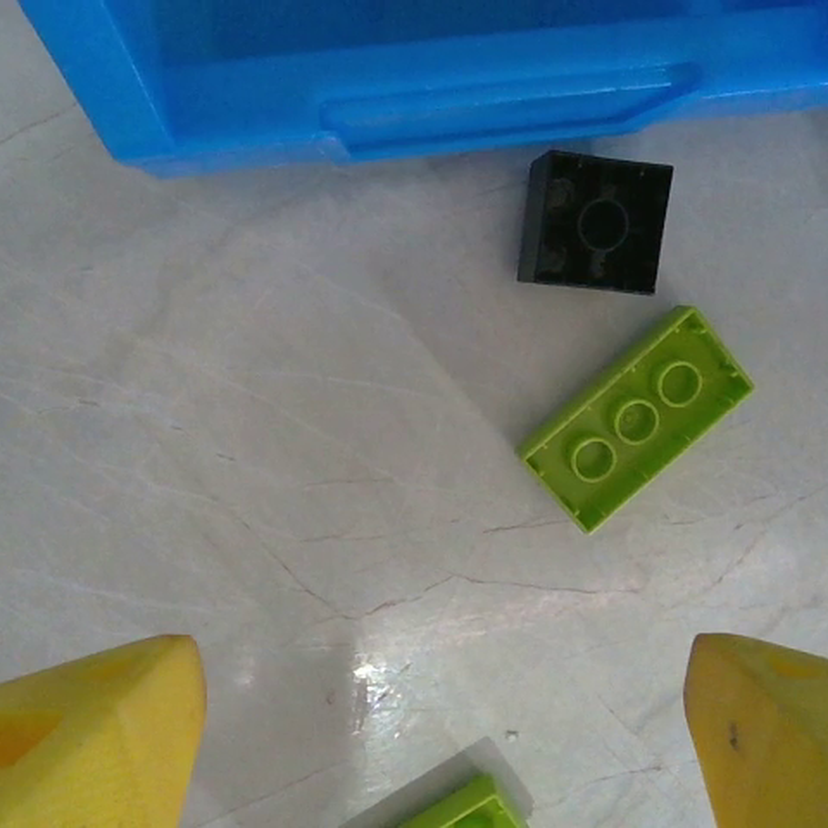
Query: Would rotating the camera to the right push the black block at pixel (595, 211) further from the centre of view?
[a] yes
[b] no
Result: b
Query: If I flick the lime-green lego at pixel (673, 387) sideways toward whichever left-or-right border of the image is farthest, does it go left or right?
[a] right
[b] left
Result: b
